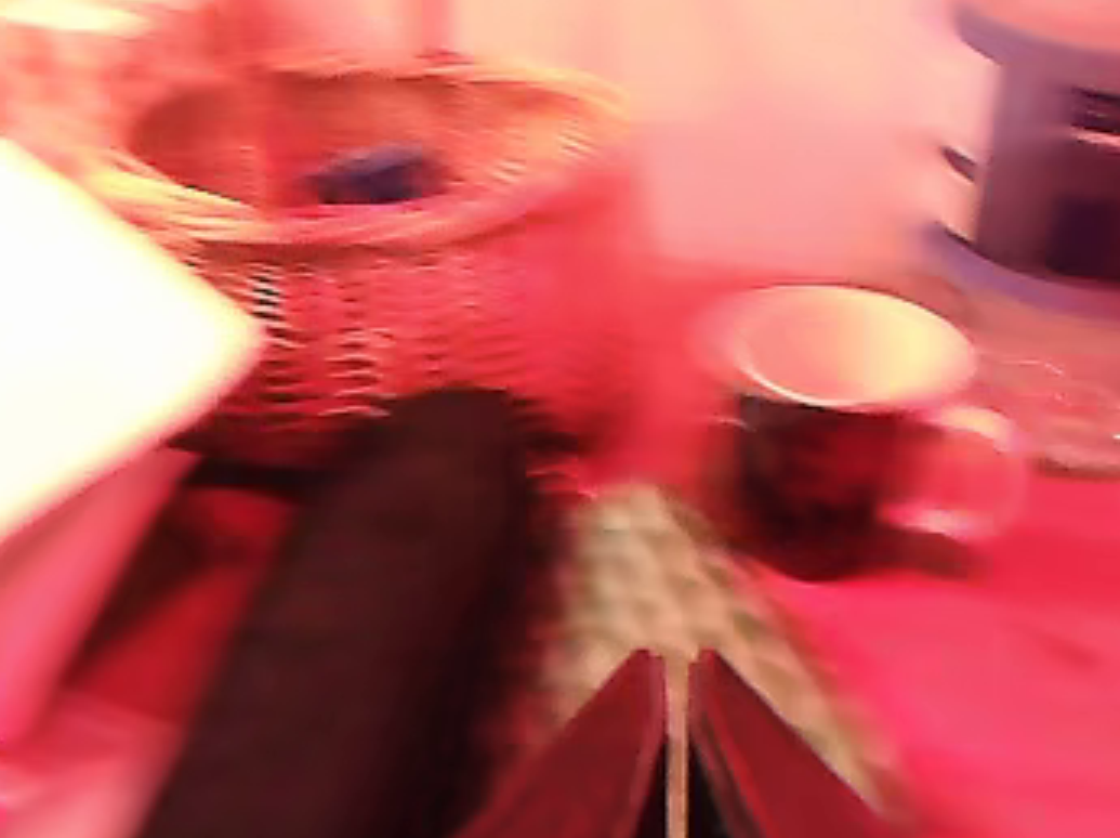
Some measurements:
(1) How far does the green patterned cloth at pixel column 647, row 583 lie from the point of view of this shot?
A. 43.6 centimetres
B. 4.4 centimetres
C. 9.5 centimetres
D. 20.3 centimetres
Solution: A.
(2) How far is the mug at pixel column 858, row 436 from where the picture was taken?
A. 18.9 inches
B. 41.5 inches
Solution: A.
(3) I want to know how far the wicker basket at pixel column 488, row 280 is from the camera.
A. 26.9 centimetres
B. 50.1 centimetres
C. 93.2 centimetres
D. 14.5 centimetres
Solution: B.
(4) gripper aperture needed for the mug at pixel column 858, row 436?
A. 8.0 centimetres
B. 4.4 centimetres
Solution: A.
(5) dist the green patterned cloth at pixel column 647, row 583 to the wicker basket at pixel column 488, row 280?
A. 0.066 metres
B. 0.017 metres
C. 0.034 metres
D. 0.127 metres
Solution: D.
